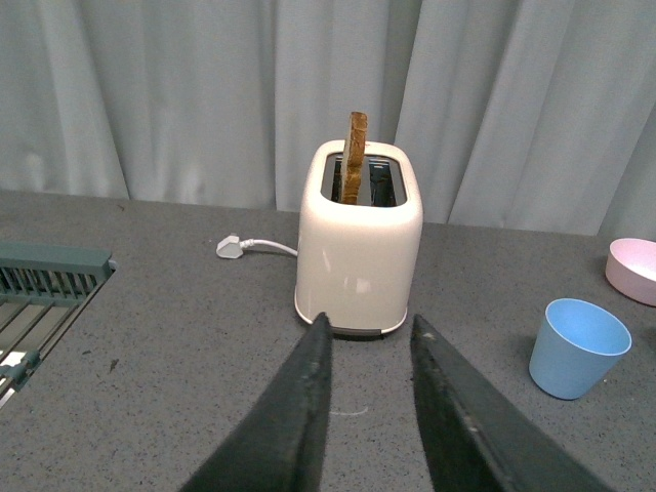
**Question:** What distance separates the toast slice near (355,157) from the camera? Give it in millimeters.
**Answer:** 392 millimeters

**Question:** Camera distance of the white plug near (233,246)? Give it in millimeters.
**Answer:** 593 millimeters

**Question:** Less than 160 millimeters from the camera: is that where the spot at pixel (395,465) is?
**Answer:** Nope

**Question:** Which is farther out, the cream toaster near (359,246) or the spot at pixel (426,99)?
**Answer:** The spot at pixel (426,99)

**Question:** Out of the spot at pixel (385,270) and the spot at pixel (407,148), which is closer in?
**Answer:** The spot at pixel (385,270)

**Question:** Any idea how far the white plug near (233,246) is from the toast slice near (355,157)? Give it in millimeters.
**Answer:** 272 millimeters

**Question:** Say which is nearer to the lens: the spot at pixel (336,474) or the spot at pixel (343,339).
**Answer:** The spot at pixel (336,474)

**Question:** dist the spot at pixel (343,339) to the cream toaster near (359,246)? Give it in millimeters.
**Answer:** 130 millimeters

